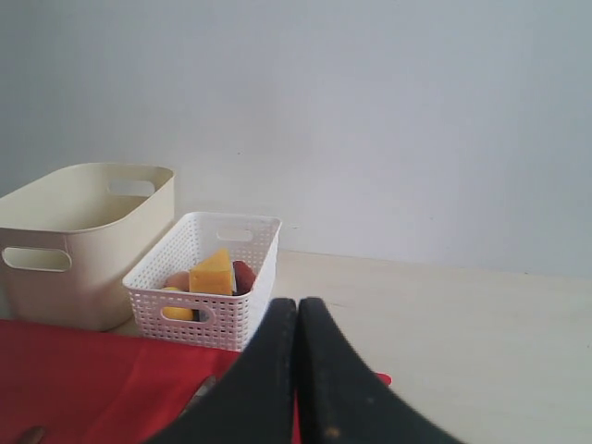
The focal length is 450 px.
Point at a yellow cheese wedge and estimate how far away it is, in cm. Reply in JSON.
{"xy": [210, 277], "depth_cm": 53.1}
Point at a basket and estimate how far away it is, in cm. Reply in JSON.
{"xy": [233, 318], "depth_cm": 49.1}
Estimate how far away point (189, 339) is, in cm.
51.3
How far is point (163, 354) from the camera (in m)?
0.501
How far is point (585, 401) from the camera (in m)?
0.473
